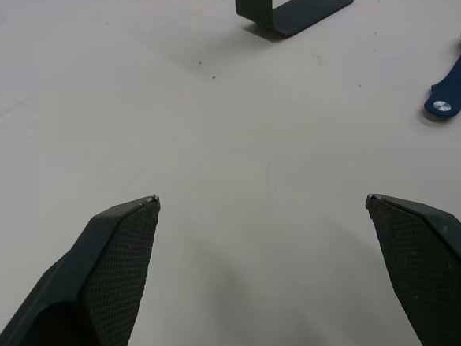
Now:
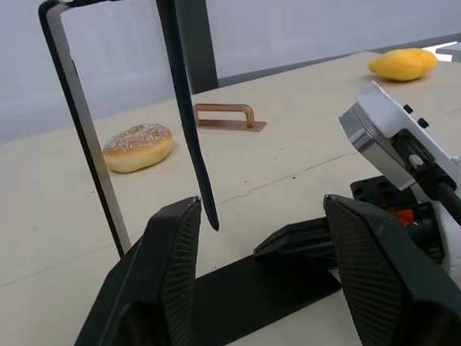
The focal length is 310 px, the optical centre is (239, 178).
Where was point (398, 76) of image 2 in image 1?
out of view
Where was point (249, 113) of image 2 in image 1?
out of view
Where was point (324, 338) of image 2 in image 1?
[377, 38]
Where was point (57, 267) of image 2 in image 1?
[166, 58]
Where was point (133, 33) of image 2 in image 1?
out of view
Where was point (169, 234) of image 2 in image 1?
on the gripper
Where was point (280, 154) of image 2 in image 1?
out of view
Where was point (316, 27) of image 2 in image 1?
out of view
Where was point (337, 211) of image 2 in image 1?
on the gripper
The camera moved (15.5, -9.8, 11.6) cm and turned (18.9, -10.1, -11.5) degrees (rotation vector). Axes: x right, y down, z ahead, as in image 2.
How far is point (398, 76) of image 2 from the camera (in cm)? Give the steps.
In image 1: out of view, so can't triangulate
Depth ≈ 57.9 cm
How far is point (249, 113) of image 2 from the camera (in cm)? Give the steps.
In image 1: out of view, so can't triangulate
Depth ≈ 46.8 cm
